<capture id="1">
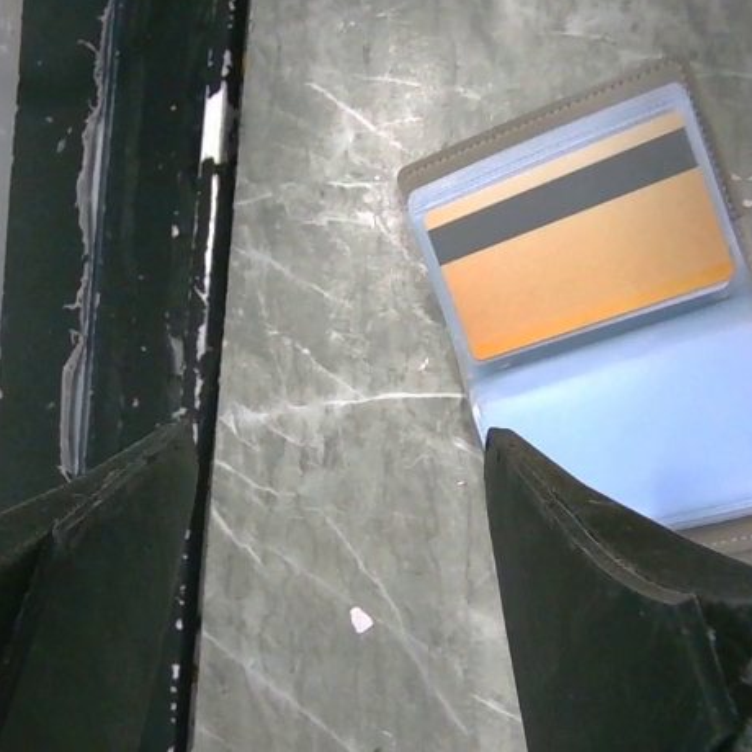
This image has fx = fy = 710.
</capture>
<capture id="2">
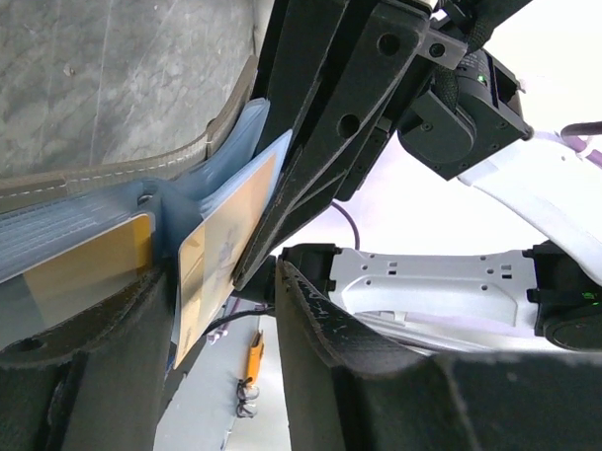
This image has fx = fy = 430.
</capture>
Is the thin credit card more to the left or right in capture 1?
right
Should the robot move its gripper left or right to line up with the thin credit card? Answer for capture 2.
left
